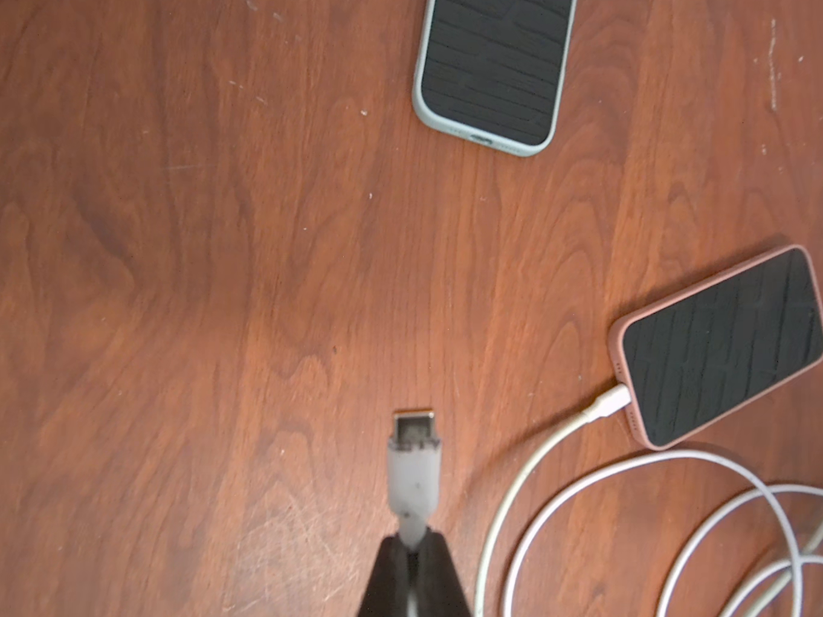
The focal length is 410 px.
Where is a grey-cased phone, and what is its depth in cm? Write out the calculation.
Position in the image: (497, 45)
Edges: (423, 28), (567, 52)
Size in pixels = √((567 - 423)² + (52 - 28)²) = 146 px
True size ≈ 7.4 cm
Distance = focal length × true size / size in pixels = 410 × 7.4 / 146 = 20.8 cm
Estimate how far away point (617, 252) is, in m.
0.228
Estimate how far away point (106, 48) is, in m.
0.162
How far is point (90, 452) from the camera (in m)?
0.165
